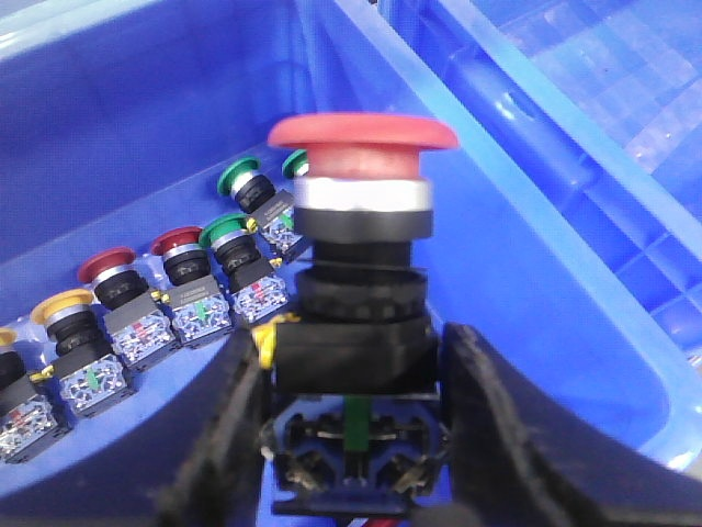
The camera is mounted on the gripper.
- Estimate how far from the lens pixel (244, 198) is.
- Around 38.3 cm.
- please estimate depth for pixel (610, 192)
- Around 27.1 cm.
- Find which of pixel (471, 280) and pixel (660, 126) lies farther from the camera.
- Pixel (660, 126).
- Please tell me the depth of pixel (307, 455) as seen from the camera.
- Around 10.4 cm.
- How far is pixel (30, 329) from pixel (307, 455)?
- Around 32.8 cm.
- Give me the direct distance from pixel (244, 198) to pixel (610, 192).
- Around 23.3 cm.
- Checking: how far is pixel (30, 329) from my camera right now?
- Around 36.0 cm.
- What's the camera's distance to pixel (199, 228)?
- Around 37.0 cm.
